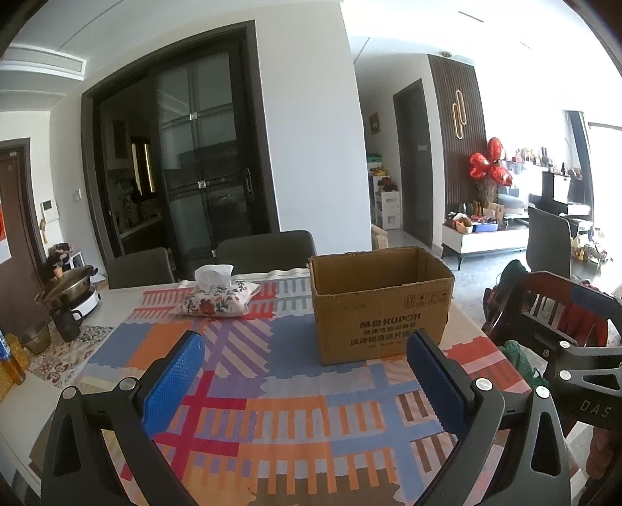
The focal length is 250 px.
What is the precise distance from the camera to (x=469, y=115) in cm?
192.5

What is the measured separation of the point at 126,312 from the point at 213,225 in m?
1.07

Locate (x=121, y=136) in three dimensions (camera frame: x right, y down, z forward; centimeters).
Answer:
(-217.2, -138.0, 196.2)

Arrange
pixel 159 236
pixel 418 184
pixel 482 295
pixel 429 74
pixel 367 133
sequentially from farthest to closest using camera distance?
pixel 367 133 > pixel 418 184 > pixel 159 236 > pixel 429 74 > pixel 482 295

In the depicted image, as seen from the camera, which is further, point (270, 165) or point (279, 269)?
point (270, 165)

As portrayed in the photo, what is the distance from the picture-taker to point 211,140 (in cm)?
142.4

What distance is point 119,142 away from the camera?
192.8cm

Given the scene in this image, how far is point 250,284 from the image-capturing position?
64.4cm

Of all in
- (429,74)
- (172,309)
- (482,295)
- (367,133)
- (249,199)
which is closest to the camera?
(172,309)

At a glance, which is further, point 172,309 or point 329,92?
point 329,92

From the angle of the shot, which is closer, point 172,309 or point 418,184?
point 172,309

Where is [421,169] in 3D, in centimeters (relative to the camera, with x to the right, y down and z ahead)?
(143.7, -109.2, 284.3)

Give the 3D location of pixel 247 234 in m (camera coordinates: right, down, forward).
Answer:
(-0.443, -0.128, 1.660)

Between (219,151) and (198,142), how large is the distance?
0.578ft

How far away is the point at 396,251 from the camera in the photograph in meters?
0.47

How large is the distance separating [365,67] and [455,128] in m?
1.47

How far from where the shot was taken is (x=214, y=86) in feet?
4.23

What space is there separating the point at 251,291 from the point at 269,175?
983 millimetres

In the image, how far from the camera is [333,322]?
0.36 metres

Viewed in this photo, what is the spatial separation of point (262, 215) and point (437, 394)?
1.59 m

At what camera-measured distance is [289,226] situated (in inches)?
60.74

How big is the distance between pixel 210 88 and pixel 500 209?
2.90 metres

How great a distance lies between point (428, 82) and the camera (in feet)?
6.42
